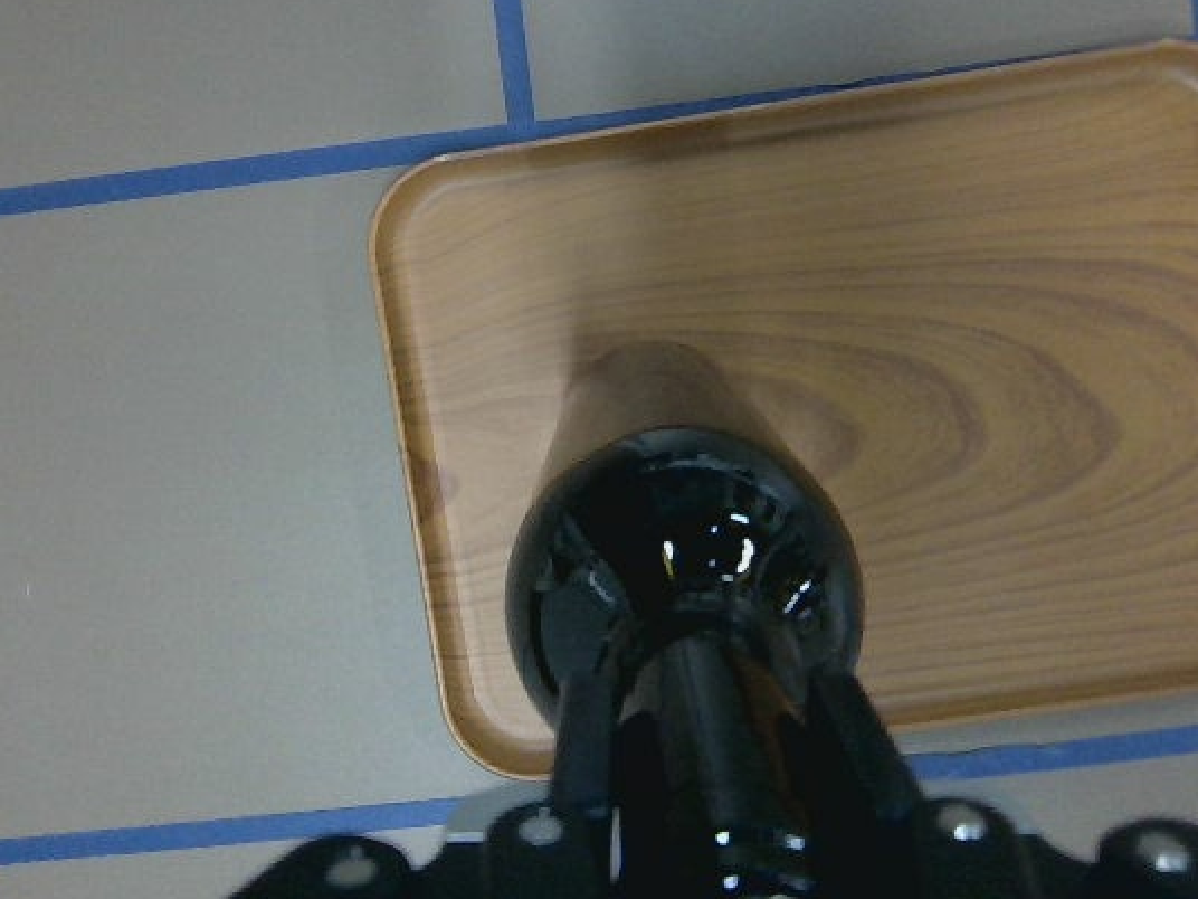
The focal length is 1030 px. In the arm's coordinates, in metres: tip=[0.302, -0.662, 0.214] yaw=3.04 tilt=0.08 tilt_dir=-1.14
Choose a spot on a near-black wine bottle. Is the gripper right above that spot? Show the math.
Near-black wine bottle: pixel (682, 551)
Going straight down, the gripper lands at: (711, 737)
Error right in the image ≈ -0.004 m
Error up in the image ≈ 0.023 m
Image right, in the arm's axes = (cos(yaw), sin(yaw)) = (cos(3.04), sin(3.04)) = (-0.995, 0.101)
Image up, in the arm's axes = (-sin(yaw), cos(yaw)) = (-0.101, -0.995)
Move = error right * image right + error up * image up = -0.004 * (-0.995, 0.101) + 0.023 * (-0.101, -0.995) = (0.002, -0.023) m
Goal = tip + move = (0.302, -0.662) + (0.002, -0.023) = (0.304, -0.685) m
Distance to move = sqrt(0.002^2 + (-0.023)^2) = 0.023 m
Lined up (within 0.02 m)? 0.023 >= 0.02, so no
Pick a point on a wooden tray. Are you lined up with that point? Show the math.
Wooden tray: pixel (1029, 341)
Going straight down, the gripper lands at: (711, 737)
Error right in the image ≈ 0.119 m
Error up in the image ≈ 0.057 m
Image right, in the arm's axes = (cos(yaw), sin(yaw)) = (cos(3.04), sin(3.04)) = (-0.995, 0.101)
Image up, in the arm's axes = (-sin(yaw), cos(yaw)) = (-0.101, -0.995)
Move = error right * image right + error up * image up = 0.119 * (-0.995, 0.101) + 0.057 * (-0.101, -0.995) = (-0.124, -0.045) m
Goal = tip + move = (0.302, -0.662) + (-0.124, -0.045) = (0.178, -0.707) m
Distance to move = sqrt((-0.124)^2 + (-0.045)^2) = 0.132 m
Lined up (within 0.02 m)? 0.132 >= 0.02, so no
